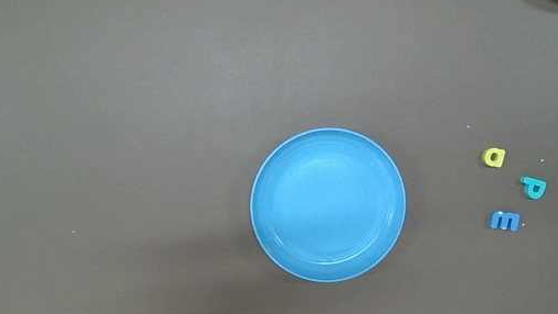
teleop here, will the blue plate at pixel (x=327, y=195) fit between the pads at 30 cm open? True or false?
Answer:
True.
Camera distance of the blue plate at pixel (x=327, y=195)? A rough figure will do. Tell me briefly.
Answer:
The camera is separated from the blue plate at pixel (x=327, y=195) by 55 cm.
